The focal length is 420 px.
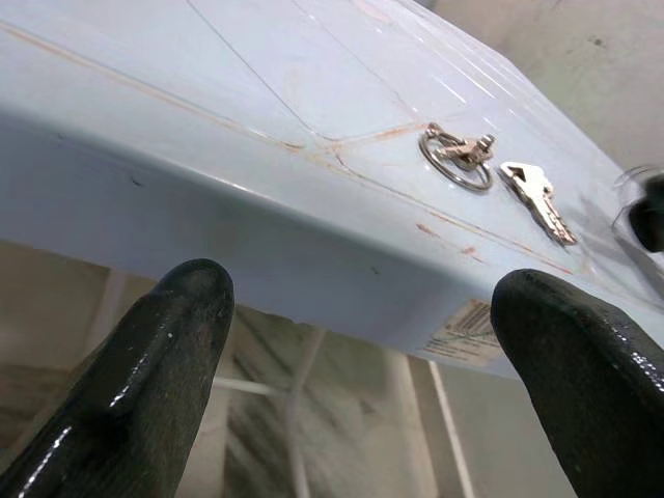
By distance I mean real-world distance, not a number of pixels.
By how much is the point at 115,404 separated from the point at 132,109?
85 millimetres

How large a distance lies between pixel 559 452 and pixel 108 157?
115 mm

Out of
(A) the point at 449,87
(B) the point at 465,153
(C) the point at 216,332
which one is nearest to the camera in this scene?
(C) the point at 216,332

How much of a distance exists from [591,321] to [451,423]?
942 mm

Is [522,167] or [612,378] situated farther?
[522,167]

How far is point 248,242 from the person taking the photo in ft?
0.39

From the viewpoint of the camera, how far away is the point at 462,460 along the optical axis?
2.849 feet

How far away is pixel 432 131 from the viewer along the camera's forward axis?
22.0cm

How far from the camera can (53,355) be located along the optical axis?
790 millimetres

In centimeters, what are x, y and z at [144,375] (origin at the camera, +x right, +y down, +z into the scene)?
(-2.7, 1.8, 5.8)

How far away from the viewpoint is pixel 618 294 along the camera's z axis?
0.671 ft

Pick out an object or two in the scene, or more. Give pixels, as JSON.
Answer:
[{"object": "ring", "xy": [457, 158]}]

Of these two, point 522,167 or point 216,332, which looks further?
point 522,167

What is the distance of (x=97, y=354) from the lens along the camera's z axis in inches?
2.43

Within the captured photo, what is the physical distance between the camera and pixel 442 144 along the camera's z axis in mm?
221

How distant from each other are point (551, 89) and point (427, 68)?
2.333 feet

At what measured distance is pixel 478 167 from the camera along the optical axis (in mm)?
224

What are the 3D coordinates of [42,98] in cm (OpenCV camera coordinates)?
(-7.0, -3.6, 9.6)
